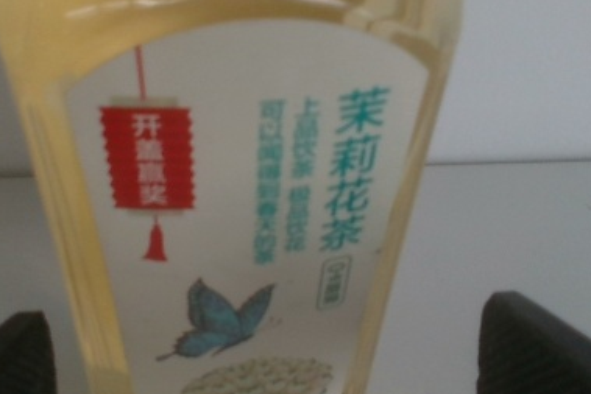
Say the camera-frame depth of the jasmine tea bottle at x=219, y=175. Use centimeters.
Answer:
9.6
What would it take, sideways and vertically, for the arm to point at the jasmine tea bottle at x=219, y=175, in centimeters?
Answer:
0.8 to the left and 3.7 up
